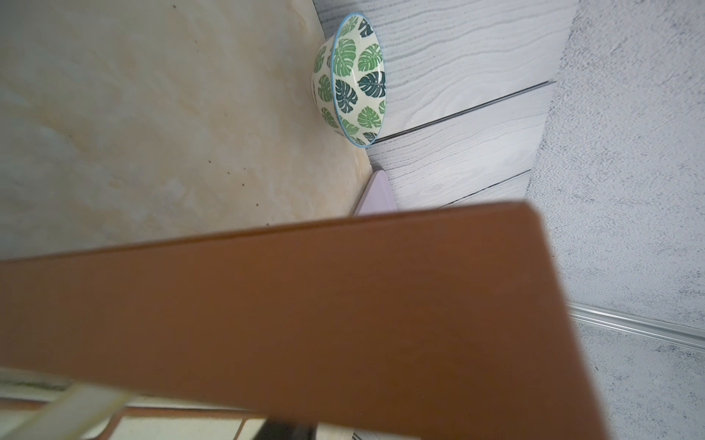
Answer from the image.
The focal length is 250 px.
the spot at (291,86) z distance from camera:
25.3 centimeters
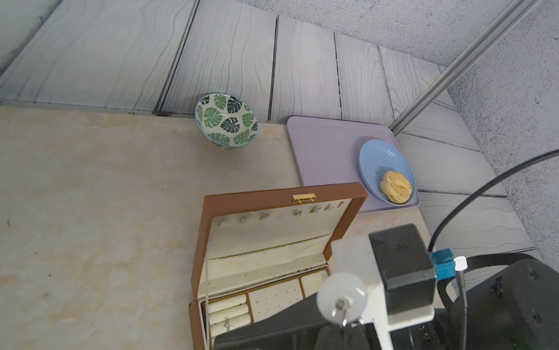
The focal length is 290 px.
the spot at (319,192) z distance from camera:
39.4 centimeters
